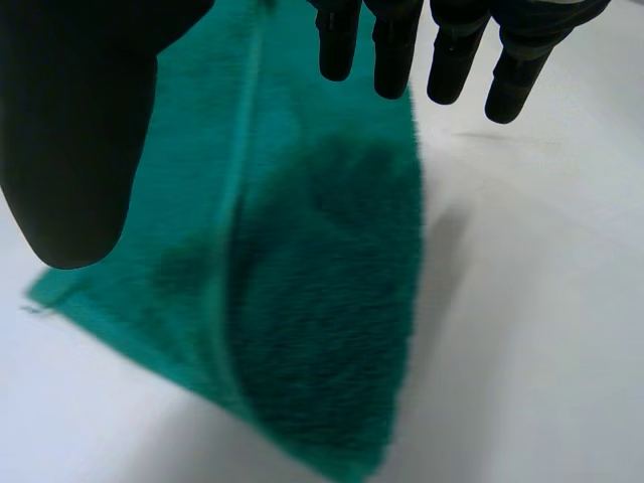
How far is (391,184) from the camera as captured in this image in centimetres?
23.4

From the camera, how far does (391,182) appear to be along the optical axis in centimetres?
23.5

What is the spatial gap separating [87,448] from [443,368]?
150 millimetres

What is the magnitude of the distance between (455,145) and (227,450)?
0.720 feet

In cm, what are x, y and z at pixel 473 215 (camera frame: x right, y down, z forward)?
(8.7, -1.3, 22.2)

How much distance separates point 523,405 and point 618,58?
40.5cm

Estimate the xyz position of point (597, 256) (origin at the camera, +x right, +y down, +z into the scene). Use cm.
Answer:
(15.2, 1.0, 21.4)

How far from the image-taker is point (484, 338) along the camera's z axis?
18.0 centimetres

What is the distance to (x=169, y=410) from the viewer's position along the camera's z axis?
6.48 inches

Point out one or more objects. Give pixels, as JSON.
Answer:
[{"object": "towel", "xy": [302, 302]}]

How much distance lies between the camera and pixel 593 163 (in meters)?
0.270

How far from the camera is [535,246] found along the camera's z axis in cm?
21.3

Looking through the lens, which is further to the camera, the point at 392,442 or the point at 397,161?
the point at 397,161

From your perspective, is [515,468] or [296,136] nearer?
[515,468]

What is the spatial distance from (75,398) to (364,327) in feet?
0.418

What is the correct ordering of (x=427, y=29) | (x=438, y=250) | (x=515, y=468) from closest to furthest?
(x=515, y=468) → (x=438, y=250) → (x=427, y=29)

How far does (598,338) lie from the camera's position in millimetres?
185

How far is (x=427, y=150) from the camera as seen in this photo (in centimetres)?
25.5
